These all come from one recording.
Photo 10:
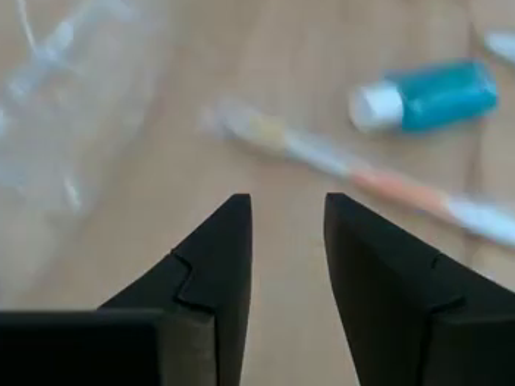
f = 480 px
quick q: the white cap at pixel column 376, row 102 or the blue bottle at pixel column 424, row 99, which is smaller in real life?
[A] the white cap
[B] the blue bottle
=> A
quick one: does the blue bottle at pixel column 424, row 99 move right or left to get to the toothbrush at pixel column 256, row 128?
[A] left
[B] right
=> A
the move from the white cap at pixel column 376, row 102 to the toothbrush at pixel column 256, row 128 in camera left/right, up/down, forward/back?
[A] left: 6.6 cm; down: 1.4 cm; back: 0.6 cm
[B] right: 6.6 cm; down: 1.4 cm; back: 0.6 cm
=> A
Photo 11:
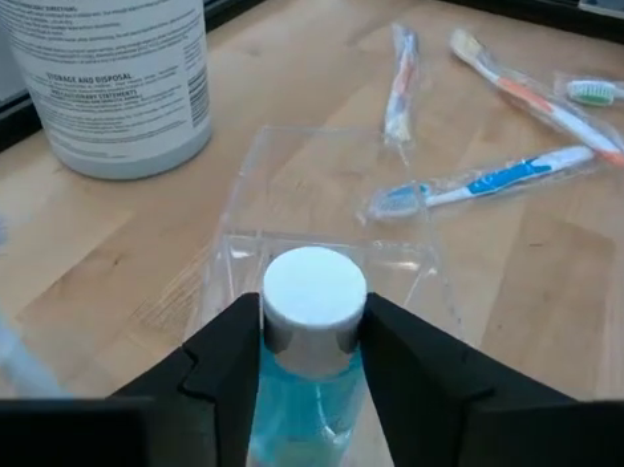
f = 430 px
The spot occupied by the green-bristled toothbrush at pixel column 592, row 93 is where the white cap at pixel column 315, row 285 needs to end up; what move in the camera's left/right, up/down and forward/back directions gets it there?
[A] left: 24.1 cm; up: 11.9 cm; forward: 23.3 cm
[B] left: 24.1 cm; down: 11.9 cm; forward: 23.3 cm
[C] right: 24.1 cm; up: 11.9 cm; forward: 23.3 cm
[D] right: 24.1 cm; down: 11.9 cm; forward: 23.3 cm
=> C
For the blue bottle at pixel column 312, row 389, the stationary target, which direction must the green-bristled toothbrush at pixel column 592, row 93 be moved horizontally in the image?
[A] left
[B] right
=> A
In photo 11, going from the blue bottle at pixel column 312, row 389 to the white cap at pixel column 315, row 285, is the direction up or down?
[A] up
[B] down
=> A
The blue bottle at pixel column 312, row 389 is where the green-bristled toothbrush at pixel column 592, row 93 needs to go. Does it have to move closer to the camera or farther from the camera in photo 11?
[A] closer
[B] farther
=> A
